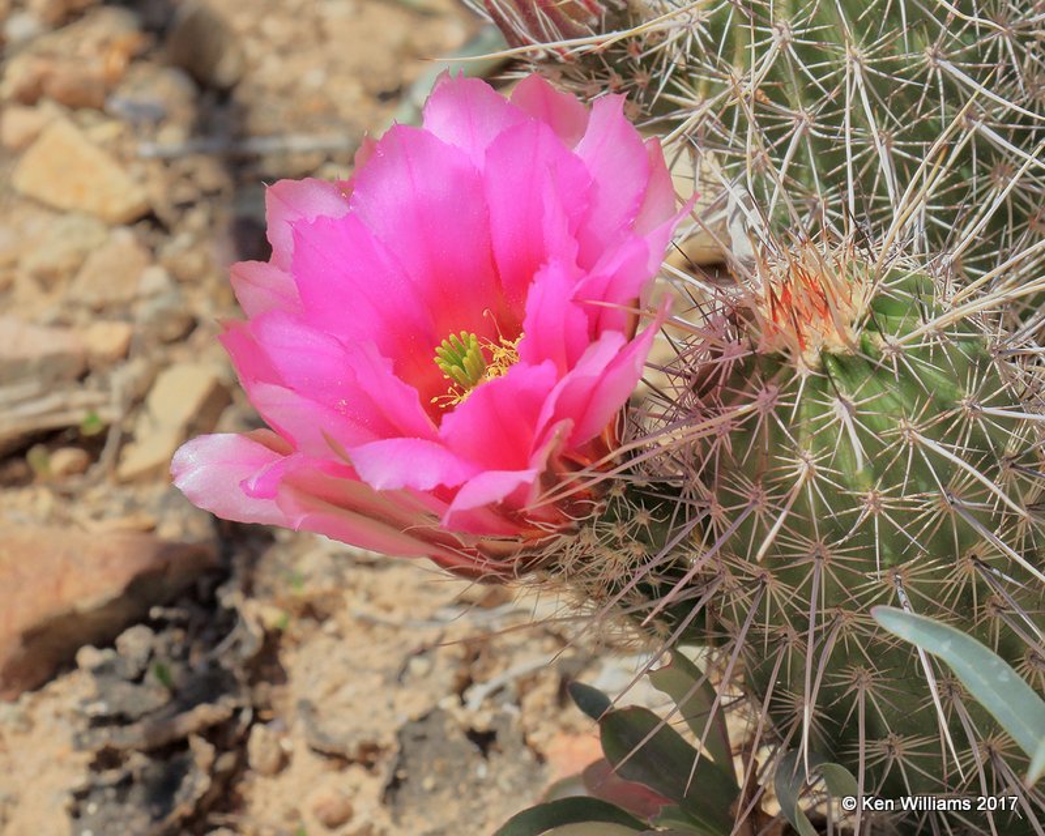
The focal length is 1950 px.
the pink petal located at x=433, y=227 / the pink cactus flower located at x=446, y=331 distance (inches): 0.6
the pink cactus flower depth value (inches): 10.4
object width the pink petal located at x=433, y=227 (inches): 0.6
